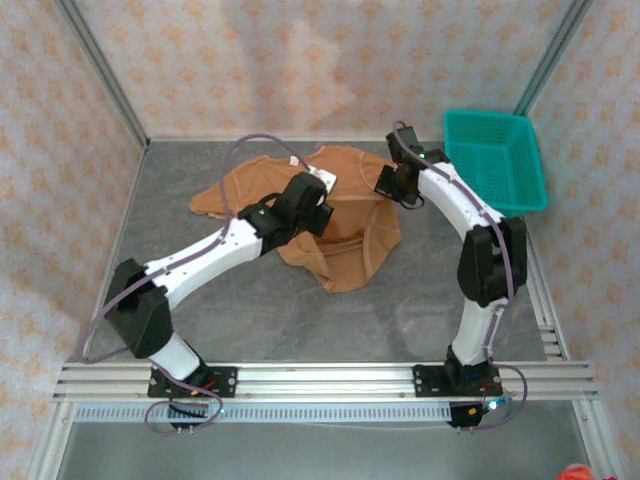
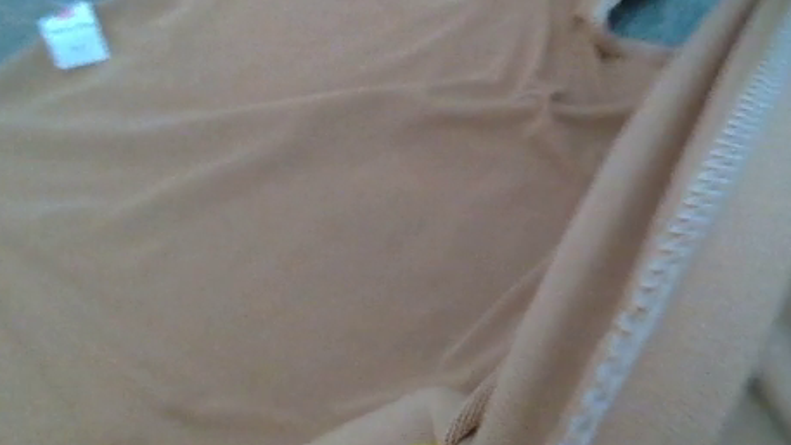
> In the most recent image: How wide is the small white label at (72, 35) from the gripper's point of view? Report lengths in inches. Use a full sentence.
Edge to edge, the small white label at (72, 35) spans 1.2 inches.
